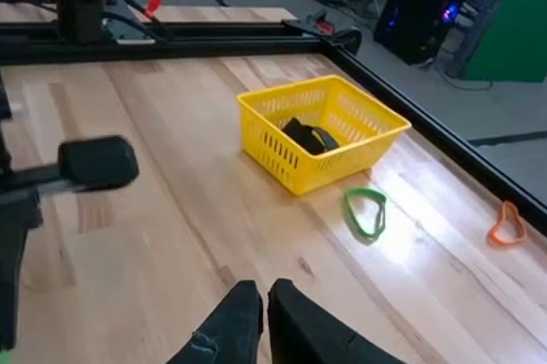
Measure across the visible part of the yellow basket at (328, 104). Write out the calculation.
Actual size ≈ 16.8 cm
Opposite edges: (243, 150), (401, 117)
Size in pixels = √((401 - 243)² + (150 - 117)²) = 161 px
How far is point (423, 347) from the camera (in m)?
0.311
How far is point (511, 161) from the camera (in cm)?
232.5
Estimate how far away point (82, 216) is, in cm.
34.2
